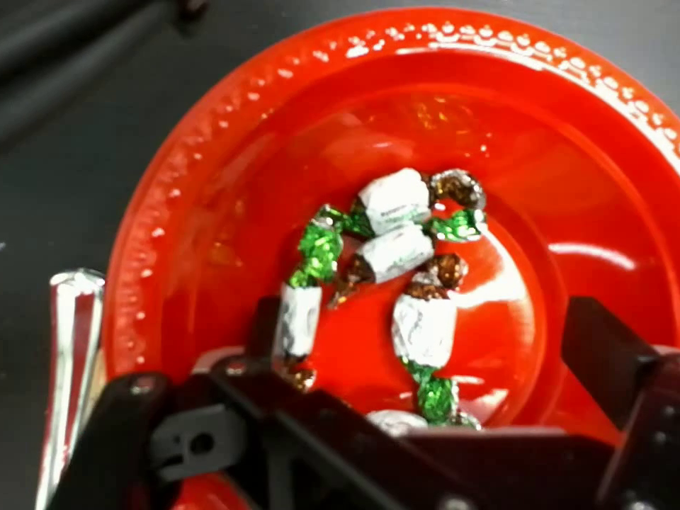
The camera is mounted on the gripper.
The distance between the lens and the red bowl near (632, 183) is 156 millimetres.
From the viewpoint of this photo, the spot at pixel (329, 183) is 166 millimetres away.
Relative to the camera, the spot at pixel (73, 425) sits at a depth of 163 millimetres.
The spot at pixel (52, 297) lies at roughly 165 millimetres from the camera.
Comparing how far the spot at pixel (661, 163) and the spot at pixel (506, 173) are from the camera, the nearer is the spot at pixel (661, 163).
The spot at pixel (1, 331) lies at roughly 166 millimetres from the camera.
